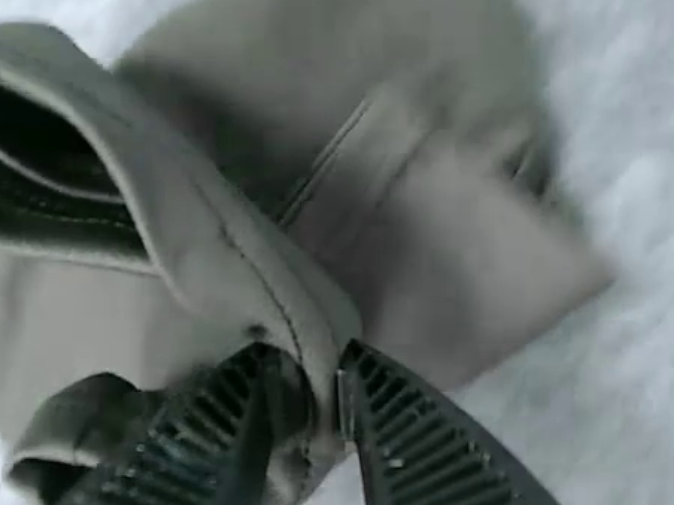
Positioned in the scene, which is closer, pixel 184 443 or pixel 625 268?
pixel 184 443

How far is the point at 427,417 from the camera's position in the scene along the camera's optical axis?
10.1 cm

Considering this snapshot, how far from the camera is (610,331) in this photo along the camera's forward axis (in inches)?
8.28

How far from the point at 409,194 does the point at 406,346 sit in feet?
0.144

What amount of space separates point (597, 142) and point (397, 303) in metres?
0.078

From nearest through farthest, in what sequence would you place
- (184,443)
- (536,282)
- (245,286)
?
(184,443) < (245,286) < (536,282)

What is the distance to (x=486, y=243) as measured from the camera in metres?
0.189

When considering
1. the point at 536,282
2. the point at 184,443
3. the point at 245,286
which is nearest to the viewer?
the point at 184,443

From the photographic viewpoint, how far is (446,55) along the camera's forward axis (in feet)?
0.638

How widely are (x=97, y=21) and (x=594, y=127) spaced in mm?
153

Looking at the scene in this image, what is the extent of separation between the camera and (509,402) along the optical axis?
0.213 m

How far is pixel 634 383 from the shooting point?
0.212 meters

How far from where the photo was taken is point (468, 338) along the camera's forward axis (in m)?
0.194

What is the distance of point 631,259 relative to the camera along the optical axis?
0.208 m

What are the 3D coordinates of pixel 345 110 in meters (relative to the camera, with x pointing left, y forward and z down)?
(-0.002, 0.196, -0.041)

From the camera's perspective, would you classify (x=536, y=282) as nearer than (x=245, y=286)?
No

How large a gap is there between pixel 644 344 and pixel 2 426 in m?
0.200

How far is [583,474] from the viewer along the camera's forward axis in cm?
21.5

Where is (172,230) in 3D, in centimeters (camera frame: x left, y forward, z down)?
(2.8, 11.6, -0.4)

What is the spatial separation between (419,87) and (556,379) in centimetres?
9.9

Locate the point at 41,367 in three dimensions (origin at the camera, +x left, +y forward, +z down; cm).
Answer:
(8.9, 20.5, 3.4)

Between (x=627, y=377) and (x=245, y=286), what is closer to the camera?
(x=245, y=286)

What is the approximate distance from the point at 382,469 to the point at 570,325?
13.6 cm
